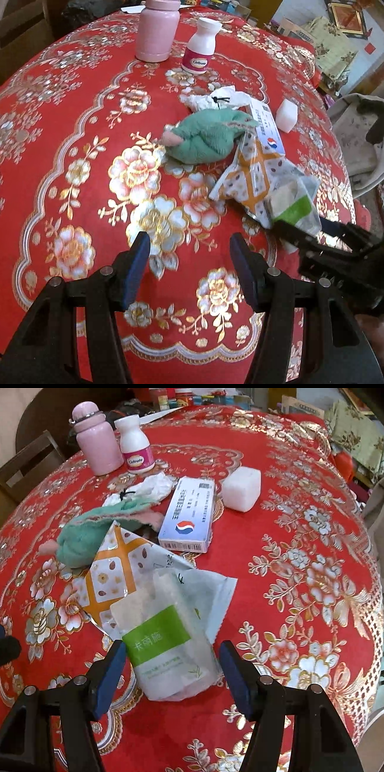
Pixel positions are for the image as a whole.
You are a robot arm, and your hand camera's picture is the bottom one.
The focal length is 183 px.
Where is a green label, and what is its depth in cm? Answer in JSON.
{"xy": [165, 648], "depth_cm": 10.6}
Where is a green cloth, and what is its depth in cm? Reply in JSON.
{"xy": [85, 536], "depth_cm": 14.6}
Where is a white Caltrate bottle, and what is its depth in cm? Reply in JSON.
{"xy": [135, 444], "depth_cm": 20.4}
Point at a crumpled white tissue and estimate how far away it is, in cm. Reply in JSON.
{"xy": [153, 487], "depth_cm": 19.4}
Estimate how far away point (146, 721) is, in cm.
11.9
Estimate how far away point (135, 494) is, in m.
0.19
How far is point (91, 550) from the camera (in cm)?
15.2
